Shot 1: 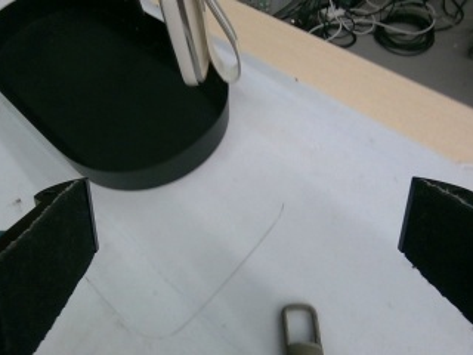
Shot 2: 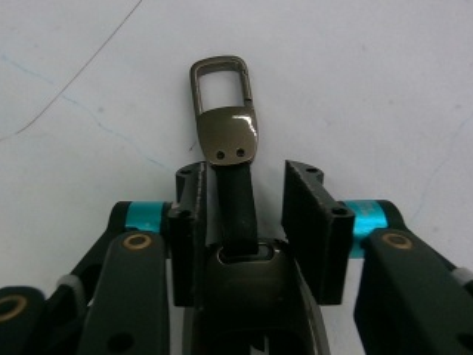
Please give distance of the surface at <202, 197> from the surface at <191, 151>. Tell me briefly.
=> Close to 1.6 inches.
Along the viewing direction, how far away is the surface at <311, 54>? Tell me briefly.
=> Roughly 4.8 inches.
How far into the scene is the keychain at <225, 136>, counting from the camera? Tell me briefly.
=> 4.1 inches, roughly.
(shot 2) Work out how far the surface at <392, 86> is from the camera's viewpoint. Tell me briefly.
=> 4.8 inches, roughly.
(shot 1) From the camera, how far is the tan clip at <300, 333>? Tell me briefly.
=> Estimated at 7.7 inches.
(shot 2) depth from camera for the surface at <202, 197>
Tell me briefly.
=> Roughly 3.0 inches from the viewpoint.
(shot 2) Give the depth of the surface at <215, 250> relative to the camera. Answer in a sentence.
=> I'd say 3.4 inches.
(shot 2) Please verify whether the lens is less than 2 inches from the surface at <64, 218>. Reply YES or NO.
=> NO.
